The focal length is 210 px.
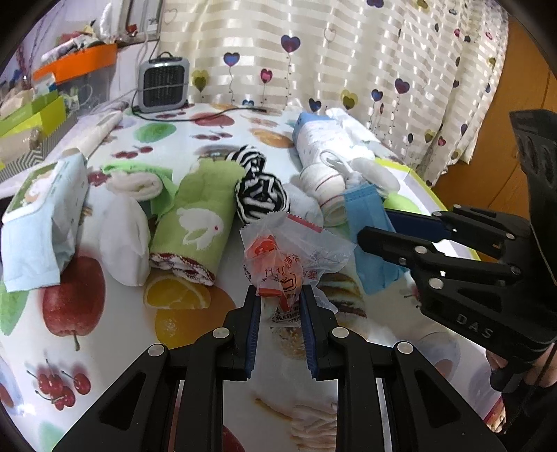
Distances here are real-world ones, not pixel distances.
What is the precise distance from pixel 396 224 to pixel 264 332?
0.13 m

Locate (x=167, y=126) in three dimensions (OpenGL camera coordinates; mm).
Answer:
(-209, 209, -330)

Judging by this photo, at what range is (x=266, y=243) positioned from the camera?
0.11 meters

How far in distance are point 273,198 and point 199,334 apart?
0.12 metres

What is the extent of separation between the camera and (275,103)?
23.67 inches

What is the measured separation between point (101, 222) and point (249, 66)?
57.3 centimetres

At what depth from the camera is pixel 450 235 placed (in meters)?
0.11

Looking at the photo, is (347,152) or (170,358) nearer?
(170,358)

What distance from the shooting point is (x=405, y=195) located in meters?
0.34

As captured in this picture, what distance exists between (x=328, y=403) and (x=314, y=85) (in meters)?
0.76

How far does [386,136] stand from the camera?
761mm

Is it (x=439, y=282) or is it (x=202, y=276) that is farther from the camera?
(x=202, y=276)

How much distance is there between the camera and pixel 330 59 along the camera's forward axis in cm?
48.9

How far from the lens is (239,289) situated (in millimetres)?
165

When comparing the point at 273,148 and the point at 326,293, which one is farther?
the point at 273,148

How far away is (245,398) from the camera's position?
0.363 ft

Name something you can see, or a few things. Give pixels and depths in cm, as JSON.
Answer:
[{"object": "plastic packet", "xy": [282, 264], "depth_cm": 11.1}]

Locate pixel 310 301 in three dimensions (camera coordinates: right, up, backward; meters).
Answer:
(0.016, -0.032, -0.101)
